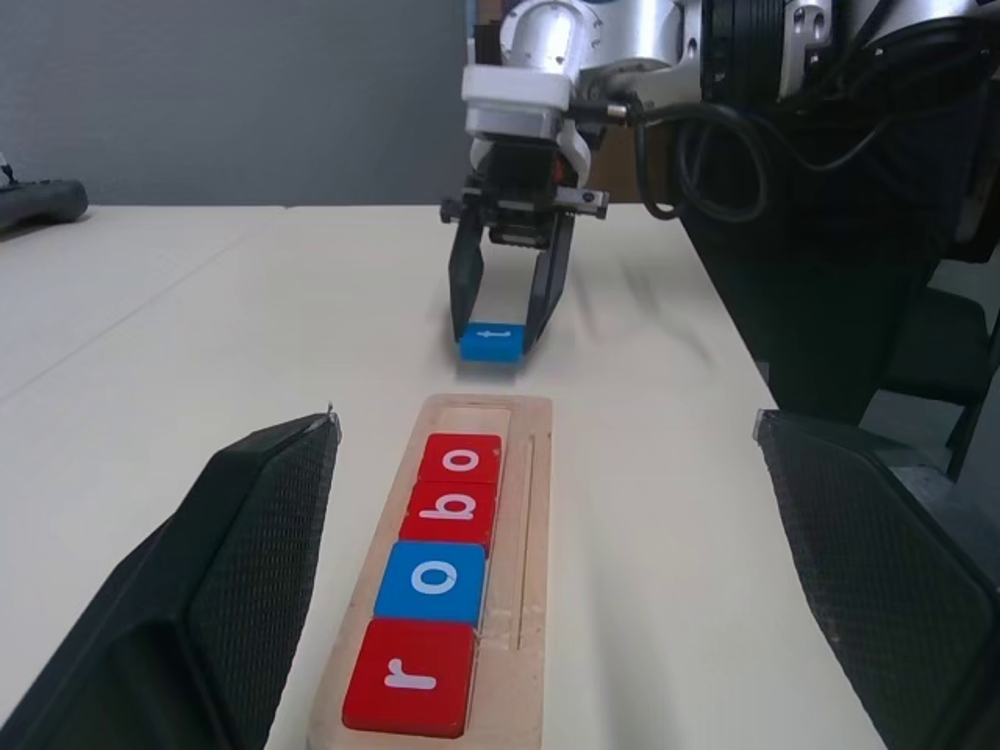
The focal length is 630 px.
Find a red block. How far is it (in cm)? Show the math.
Pixel: (411, 680)
Opposite edges: (354, 671), (470, 682)
Size in pixels = sqrt((470 - 354)^2 + (682 - 671)^2) = 117 px
True size: about 2.9 cm
Distance = focal length * true size / size in pixels = 630 * 2.9 / 117 = 15.6 cm
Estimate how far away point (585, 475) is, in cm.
25.4
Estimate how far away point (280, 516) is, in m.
0.08
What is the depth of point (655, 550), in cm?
21.9
